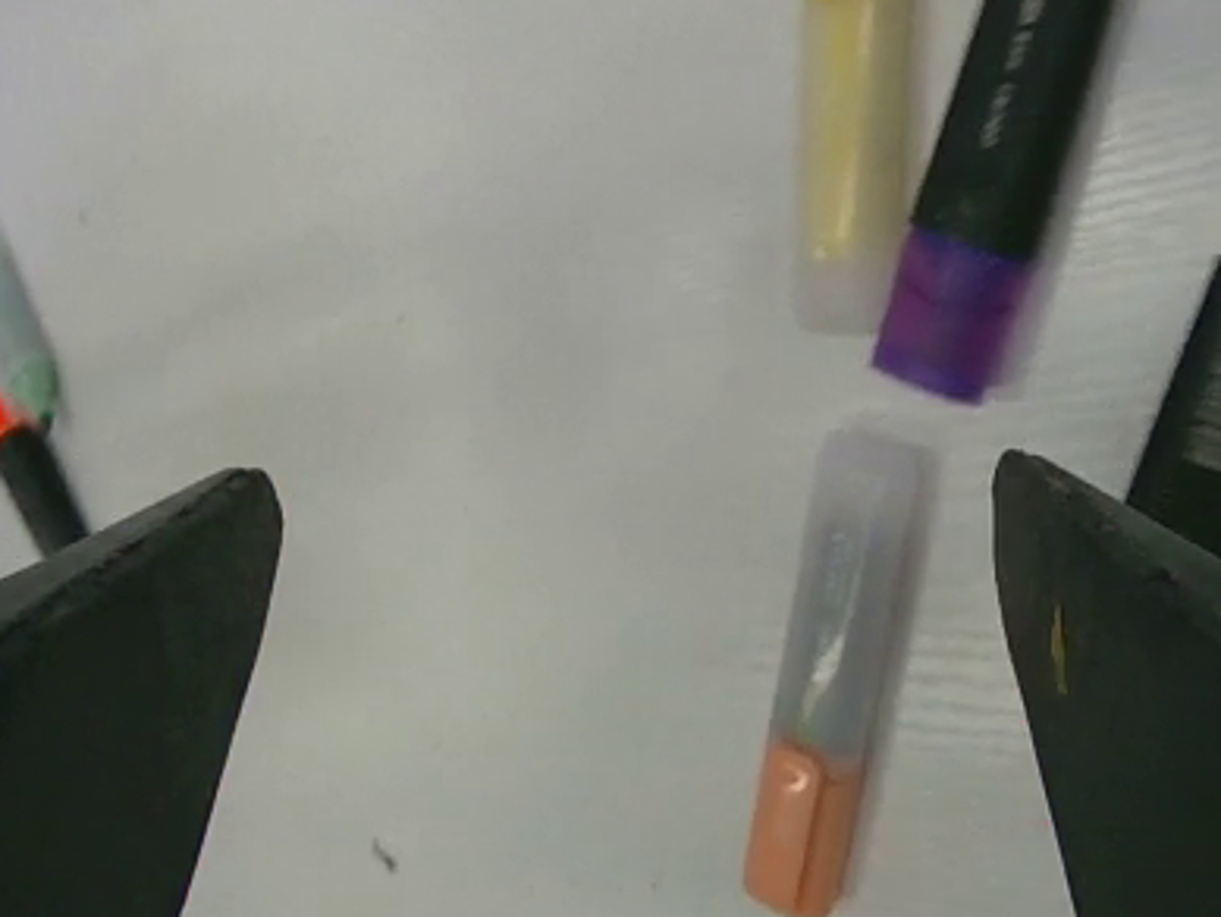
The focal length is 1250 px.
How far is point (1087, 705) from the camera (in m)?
0.12
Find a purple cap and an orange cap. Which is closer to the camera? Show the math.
Purple cap: at (958, 293), depth ≈ 25.1 cm
Orange cap: at (805, 818), depth ≈ 28.4 cm
Compare the depths: 25.1 < 28.4
Closer: purple cap
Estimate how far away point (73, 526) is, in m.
0.50
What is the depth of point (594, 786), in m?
0.34
